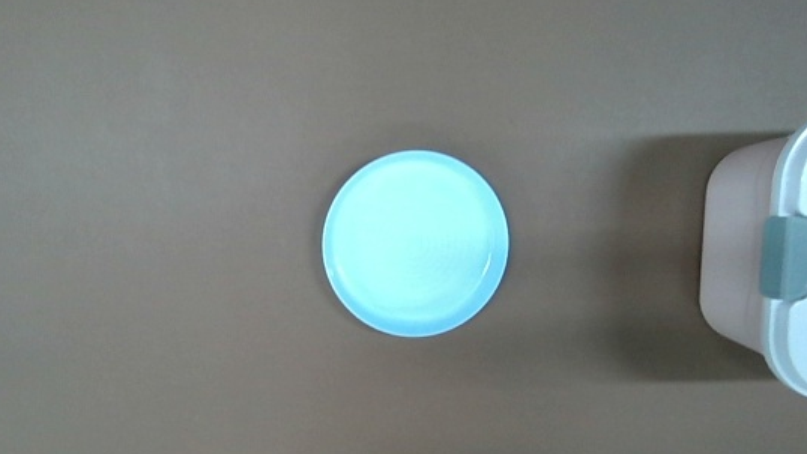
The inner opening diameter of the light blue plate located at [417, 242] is 6.8 inches.
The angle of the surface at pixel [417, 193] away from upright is 87 degrees.
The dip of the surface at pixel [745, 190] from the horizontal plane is 82 degrees.
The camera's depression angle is 84 degrees.
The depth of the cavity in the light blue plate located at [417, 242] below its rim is 0.5 inches.
